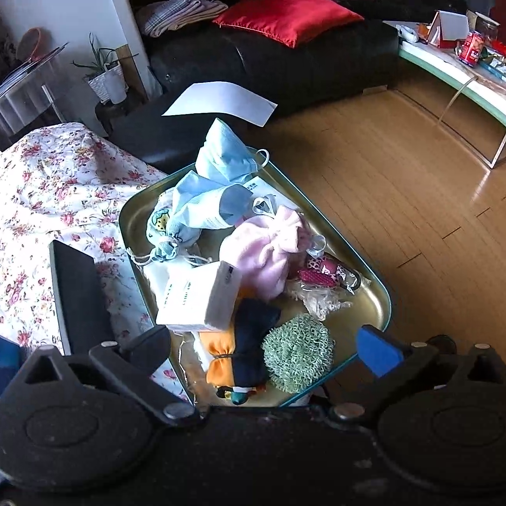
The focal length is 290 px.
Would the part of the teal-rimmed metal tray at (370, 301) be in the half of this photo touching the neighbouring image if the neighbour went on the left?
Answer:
No.
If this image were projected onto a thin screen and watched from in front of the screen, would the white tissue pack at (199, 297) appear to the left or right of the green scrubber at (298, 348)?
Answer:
Left.
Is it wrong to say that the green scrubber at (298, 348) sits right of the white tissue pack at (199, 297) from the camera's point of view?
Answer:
No.
